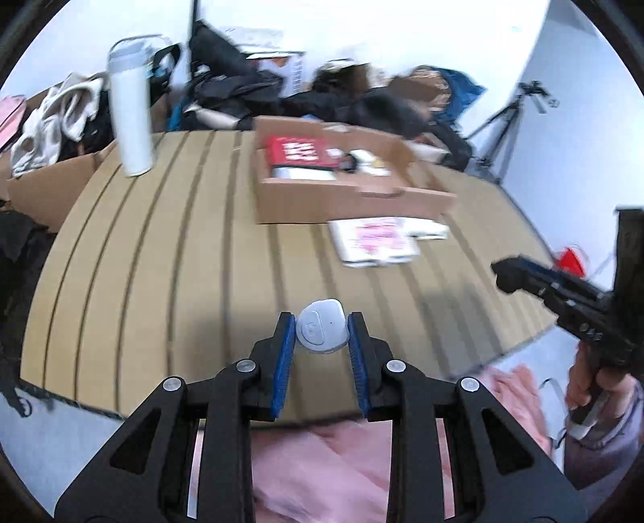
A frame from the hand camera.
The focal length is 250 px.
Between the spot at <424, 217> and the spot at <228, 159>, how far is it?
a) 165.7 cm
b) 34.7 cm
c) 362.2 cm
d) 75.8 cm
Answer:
b
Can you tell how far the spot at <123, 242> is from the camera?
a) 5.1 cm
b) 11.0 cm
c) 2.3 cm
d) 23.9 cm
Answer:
d
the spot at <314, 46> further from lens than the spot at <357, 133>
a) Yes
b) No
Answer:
a
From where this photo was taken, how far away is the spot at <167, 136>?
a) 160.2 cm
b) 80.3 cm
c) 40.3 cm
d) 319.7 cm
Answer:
c
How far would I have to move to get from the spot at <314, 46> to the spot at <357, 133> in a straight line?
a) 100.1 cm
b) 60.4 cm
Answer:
b
